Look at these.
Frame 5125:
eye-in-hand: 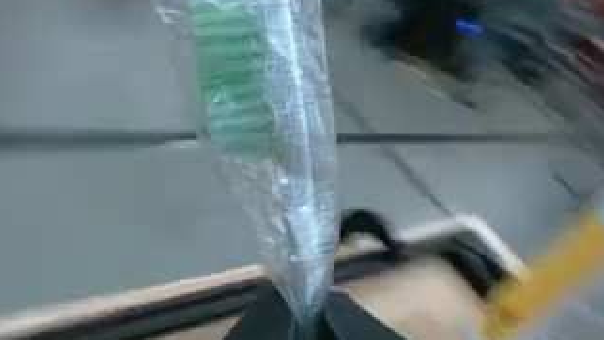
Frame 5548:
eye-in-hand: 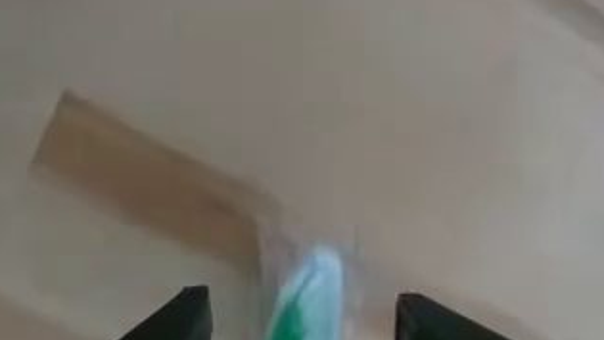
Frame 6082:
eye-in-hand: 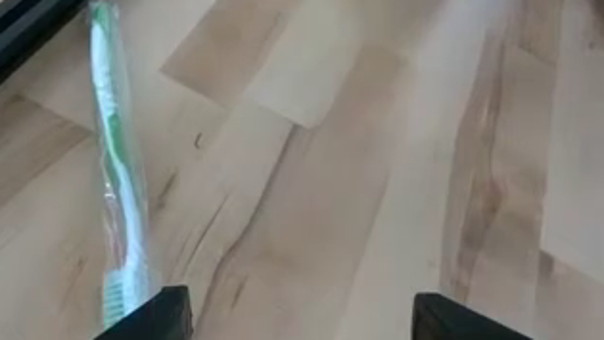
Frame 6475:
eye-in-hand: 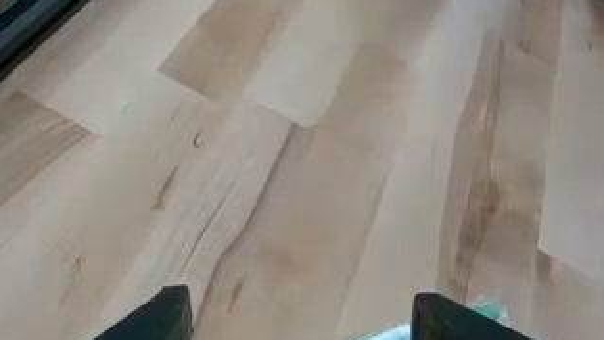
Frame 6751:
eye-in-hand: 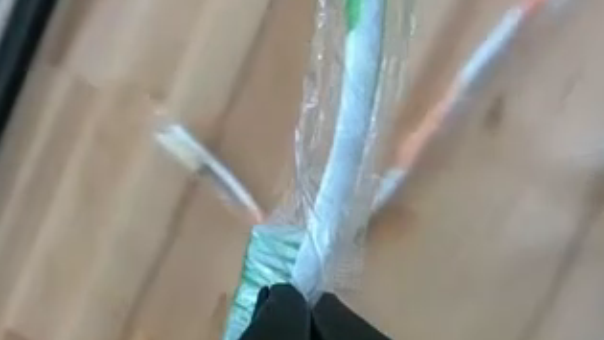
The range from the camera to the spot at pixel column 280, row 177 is 0.37 metres.
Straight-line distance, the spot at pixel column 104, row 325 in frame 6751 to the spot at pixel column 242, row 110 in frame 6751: 0.17 metres.
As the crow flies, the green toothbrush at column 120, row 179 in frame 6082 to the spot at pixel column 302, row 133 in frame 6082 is 0.11 metres.
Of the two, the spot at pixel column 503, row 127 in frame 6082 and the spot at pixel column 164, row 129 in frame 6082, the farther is the spot at pixel column 503, row 127 in frame 6082.
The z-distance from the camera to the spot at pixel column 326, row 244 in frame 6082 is 0.29 metres.
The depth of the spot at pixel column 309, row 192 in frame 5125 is 0.10 metres.
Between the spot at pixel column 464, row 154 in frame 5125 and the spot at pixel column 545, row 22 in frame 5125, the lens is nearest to the spot at pixel column 464, row 154 in frame 5125.
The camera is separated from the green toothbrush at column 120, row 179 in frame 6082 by 0.25 metres.
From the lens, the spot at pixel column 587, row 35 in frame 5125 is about 4.94 metres away.
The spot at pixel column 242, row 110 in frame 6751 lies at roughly 0.38 metres from the camera.
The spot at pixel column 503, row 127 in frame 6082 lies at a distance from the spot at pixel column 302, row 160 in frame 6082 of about 0.15 metres.
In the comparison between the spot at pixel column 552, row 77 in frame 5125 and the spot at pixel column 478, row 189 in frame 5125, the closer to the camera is the spot at pixel column 478, row 189 in frame 5125.
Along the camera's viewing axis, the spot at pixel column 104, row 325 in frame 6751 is 0.39 metres out.
